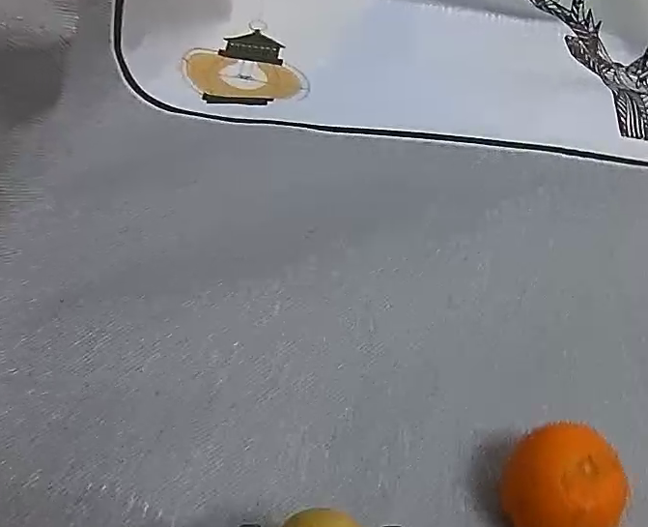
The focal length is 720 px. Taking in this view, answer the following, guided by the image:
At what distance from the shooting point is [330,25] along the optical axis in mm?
403

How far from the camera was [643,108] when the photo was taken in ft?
1.297

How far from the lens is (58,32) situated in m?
0.213

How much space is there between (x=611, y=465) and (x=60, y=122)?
8.99 inches

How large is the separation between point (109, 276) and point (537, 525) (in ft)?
0.514

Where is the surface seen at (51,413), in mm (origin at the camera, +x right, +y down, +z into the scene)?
(-78, 41, 191)

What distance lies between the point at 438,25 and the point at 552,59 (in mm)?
73

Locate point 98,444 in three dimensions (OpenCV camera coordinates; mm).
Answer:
(-64, 49, 190)

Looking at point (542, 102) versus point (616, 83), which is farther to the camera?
point (616, 83)

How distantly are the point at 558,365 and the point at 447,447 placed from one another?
6.0cm

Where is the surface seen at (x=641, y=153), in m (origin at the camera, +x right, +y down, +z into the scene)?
(0.168, -0.063, 0.353)

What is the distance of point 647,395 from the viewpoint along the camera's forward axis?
0.243 meters

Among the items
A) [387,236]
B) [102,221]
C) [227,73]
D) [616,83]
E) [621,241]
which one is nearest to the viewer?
[102,221]

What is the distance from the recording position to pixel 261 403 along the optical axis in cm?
21.5

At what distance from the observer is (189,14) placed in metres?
0.347

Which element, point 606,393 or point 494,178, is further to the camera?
point 494,178

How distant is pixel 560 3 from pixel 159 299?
325 millimetres

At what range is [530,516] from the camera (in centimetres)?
18.6

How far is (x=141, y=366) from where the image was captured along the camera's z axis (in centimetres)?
21.2

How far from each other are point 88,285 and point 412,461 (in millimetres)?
119

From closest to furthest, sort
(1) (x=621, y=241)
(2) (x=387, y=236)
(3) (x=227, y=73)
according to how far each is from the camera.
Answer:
(2) (x=387, y=236) → (1) (x=621, y=241) → (3) (x=227, y=73)

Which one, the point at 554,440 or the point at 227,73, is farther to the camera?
the point at 227,73

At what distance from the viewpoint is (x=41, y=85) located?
0.755 ft
